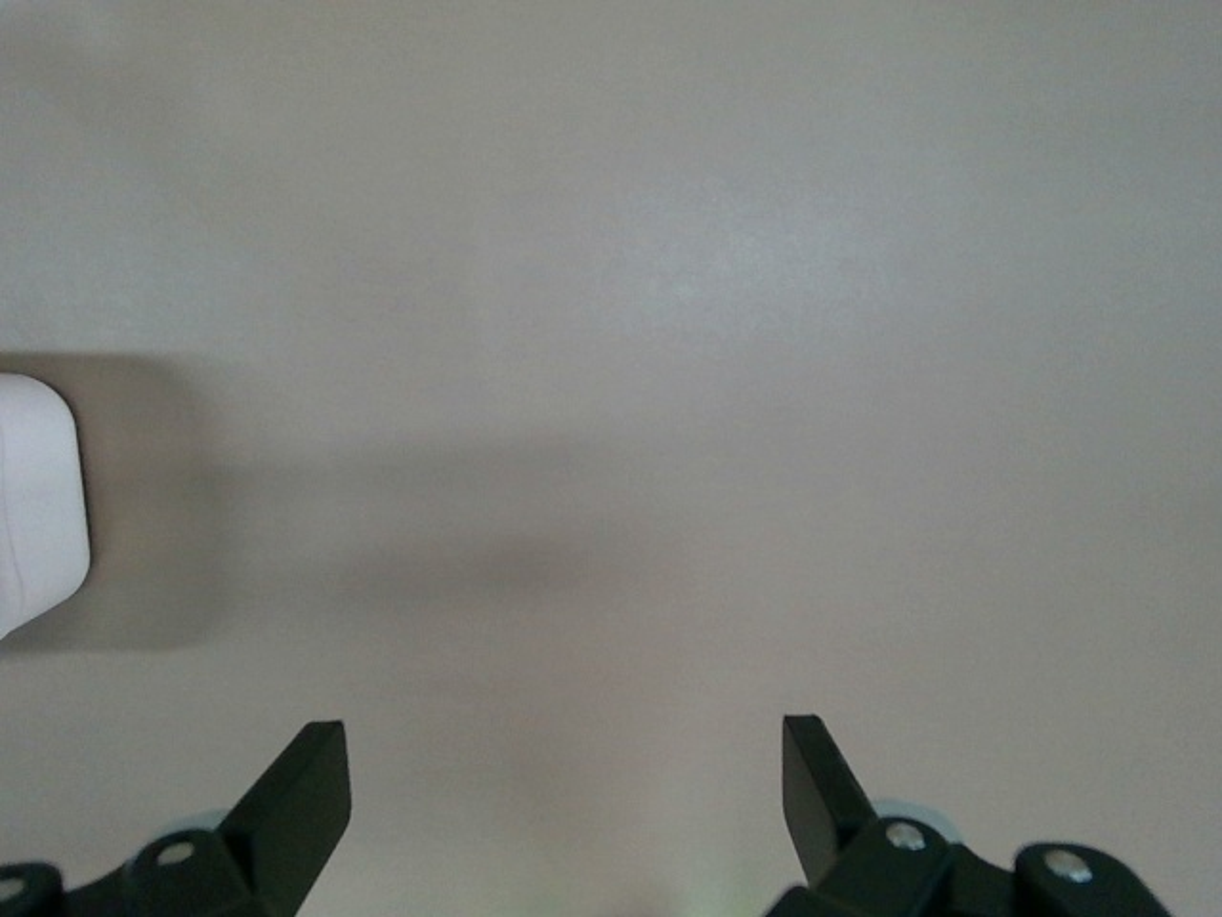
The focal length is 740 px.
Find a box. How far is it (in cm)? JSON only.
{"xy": [35, 505], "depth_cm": 54.7}
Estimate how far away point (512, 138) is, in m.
0.574
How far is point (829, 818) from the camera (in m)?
0.116
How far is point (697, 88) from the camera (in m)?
0.566
